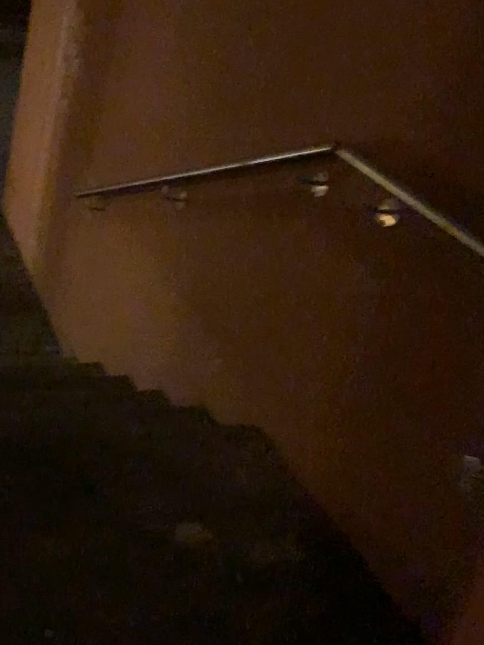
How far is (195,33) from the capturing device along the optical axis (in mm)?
3089

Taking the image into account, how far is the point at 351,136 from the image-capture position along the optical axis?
7.30 feet

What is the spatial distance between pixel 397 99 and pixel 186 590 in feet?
3.95

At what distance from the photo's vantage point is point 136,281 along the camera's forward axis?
11.5ft

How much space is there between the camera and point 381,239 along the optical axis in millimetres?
2090

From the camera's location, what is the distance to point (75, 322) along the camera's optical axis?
417cm

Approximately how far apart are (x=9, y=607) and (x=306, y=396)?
946 millimetres

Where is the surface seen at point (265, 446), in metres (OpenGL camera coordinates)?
(0.06, -0.35, -2.55)

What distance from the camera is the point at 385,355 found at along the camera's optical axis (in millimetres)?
2073

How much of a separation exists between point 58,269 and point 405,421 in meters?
2.81

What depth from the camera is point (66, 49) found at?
4.50 meters

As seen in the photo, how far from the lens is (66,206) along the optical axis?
14.2 ft

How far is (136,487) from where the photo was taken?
7.34ft

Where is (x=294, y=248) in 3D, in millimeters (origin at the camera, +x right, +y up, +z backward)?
(145, 207, -2451)

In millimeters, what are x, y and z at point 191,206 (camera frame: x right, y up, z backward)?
(-179, 406, -3068)

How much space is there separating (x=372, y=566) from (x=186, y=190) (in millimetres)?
1503
